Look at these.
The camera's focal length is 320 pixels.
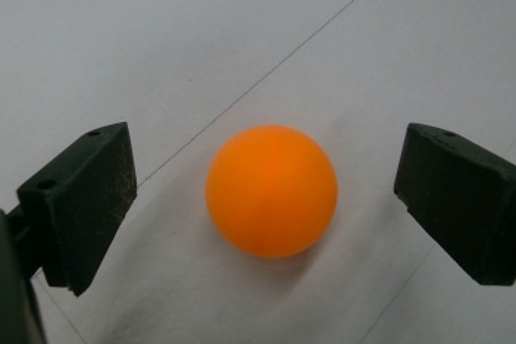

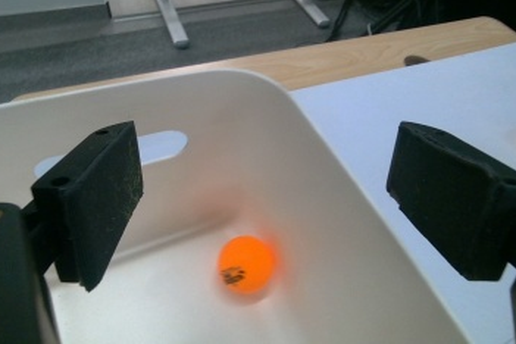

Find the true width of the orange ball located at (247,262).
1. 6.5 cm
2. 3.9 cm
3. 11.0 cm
2.
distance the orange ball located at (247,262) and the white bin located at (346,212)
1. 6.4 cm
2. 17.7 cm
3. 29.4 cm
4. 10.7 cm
4.
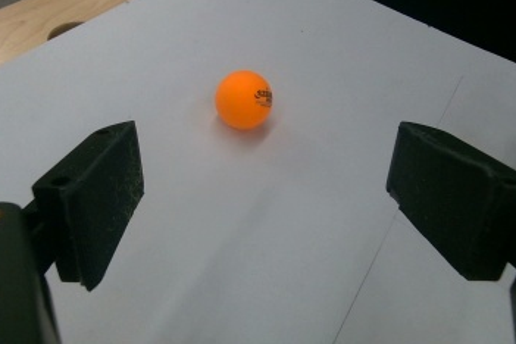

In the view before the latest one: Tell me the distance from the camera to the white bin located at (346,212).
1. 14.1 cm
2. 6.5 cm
1.
